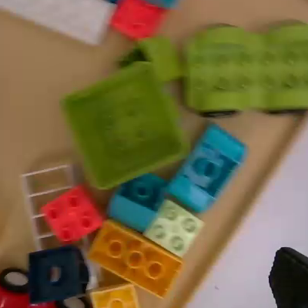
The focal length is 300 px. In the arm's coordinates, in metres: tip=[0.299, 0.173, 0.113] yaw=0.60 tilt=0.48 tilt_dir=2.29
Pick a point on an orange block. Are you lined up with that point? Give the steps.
Orange block: at (135, 258)
Where the gripper would land: (138, 209)
Offset right in the picture ≈ -0.002 m
Offset up in the picture ≈ -0.037 m
Picture right, in the arm's axes = (cos(yaw), sin(yaw)) = (cos(0.60), sin(0.60)) = (0.825, 0.565)
Picture up, in the arm's axes = (-sin(yaw), cos(yaw)) = (-0.565, 0.825)
Move = offset right × picture right + offset up × picture up = -0.002 × (0.825, 0.565) + (-0.037) × (-0.565, 0.825) = (0.019, -0.032) m
Goal = tip + move = (0.299, 0.173) + (0.019, -0.032) = (0.318, 0.141) m
Distance to move = √(0.019² + (-0.032)²) = 0.037 m
Lined up (within 0.02 m)? 0.037 ≥ 0.02, so no
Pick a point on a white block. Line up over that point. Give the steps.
White block: at (47, 5)
Where the gripper would land: (138, 209)
Offset right in the picture ≈ -0.068 m
Offset up in the picture ≈ 0.149 m
Picture right, in the arm's axes = (cos(yaw), sin(yaw)) = (cos(0.60), sin(0.60)) = (0.825, 0.565)
Picture up, in the arm's axes = (-sin(yaw), cos(yaw)) = (-0.565, 0.825)
Move = offset right × picture right + offset up × picture up = -0.068 × (0.825, 0.565) + 0.149 × (-0.565, 0.825) = (-0.140, 0.085) m
Goal = tip + move = (0.299, 0.173) + (-0.140, 0.085) = (0.159, 0.258) m
Distance to move = √((-0.140)² + 0.085²) = 0.164 m
Lined up before moving (within 0.02 m)? 0.164 ≥ 0.02, so no
